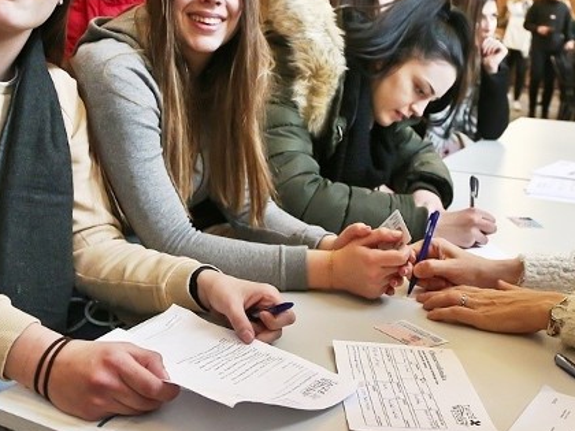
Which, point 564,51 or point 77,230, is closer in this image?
point 77,230

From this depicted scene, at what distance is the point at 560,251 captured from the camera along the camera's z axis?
73.0 inches

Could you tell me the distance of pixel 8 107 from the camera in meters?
1.33

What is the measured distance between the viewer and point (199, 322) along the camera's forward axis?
1.23m

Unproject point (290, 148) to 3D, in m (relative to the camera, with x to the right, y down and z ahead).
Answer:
(0.01, -0.17, 1.99)

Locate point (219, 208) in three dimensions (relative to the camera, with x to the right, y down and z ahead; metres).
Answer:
(-0.15, -0.02, 1.77)

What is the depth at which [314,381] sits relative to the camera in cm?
107

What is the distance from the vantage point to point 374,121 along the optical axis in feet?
7.62

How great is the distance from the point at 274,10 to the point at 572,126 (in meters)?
2.47

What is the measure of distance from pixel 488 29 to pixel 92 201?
262 cm

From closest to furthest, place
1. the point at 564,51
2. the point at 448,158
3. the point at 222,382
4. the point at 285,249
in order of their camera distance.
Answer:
the point at 222,382, the point at 285,249, the point at 448,158, the point at 564,51

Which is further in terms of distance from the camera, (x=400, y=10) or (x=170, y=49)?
(x=400, y=10)

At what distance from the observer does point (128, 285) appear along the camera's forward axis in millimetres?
1369

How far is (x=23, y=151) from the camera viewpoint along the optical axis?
1.29 metres

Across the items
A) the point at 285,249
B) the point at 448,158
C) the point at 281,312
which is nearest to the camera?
the point at 281,312

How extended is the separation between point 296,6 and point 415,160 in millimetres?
626

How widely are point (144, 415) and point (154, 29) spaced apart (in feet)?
2.95

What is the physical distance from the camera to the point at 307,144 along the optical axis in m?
2.05

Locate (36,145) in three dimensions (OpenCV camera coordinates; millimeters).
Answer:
(-416, -116, 1313)

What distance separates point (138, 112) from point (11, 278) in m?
0.40

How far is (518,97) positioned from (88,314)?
1013cm

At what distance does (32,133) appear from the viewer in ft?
4.30

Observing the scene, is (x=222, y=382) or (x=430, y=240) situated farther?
(x=430, y=240)
